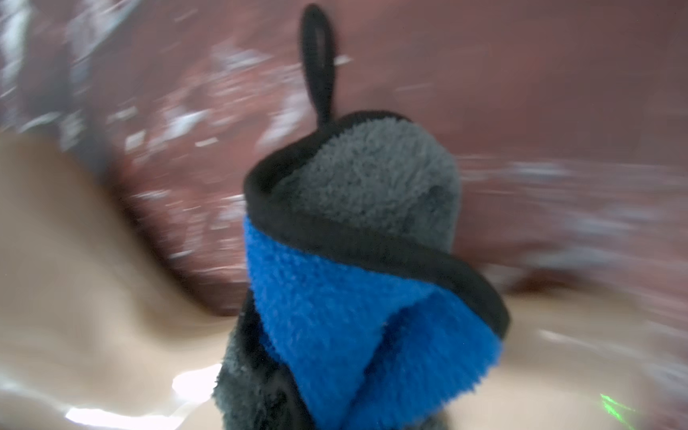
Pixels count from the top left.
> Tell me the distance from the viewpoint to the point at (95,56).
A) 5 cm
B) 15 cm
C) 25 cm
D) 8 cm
B
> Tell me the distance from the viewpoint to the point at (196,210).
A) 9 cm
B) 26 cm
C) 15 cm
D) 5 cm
C
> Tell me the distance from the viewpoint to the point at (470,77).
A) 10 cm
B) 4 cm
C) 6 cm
A
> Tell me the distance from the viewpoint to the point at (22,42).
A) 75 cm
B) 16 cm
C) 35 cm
B
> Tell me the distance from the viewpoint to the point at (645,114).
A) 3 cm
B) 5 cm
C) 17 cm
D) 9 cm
D
